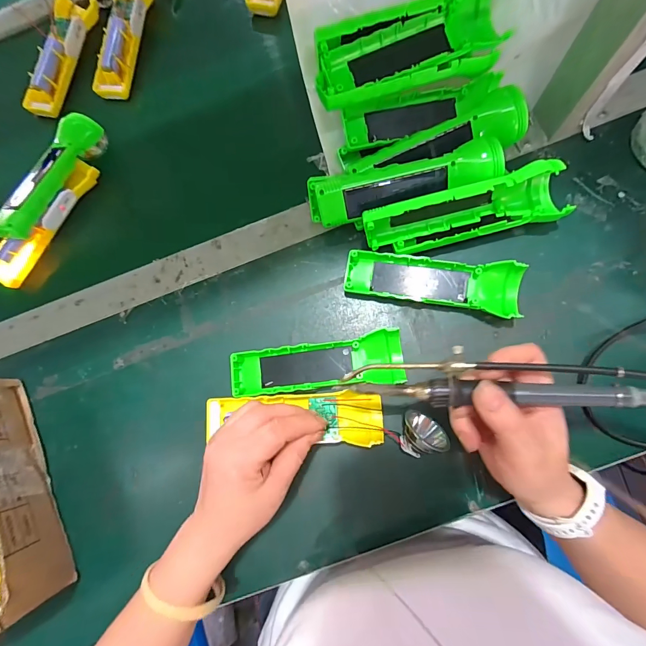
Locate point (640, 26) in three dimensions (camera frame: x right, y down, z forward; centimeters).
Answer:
(22.7, -21.3, 24.6)

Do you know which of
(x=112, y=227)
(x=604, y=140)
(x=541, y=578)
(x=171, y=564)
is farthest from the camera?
(x=112, y=227)

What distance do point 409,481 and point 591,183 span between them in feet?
1.127

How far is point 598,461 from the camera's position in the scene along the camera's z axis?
307 mm

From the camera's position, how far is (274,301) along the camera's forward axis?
365 millimetres

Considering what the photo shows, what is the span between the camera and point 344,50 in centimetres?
31.1

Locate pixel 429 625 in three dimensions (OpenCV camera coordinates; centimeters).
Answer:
(6.1, 17.3, 20.5)

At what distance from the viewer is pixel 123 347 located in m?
0.371

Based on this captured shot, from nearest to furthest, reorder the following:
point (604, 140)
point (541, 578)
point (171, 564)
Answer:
1. point (541, 578)
2. point (171, 564)
3. point (604, 140)

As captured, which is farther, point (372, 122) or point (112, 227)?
point (112, 227)

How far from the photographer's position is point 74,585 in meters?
0.335

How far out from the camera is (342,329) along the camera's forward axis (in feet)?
1.154

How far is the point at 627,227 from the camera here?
0.335 metres

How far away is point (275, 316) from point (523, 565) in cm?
27.8

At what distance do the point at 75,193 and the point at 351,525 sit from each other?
0.453 meters

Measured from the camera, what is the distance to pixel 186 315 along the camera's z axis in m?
0.372

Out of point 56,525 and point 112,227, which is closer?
point 56,525

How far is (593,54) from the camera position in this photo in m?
0.279

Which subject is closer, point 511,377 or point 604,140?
point 511,377

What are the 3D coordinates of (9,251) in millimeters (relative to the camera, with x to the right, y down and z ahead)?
(-345, -79, 389)

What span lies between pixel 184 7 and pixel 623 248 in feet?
2.055

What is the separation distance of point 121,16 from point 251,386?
481mm

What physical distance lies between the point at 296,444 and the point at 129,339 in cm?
21.8
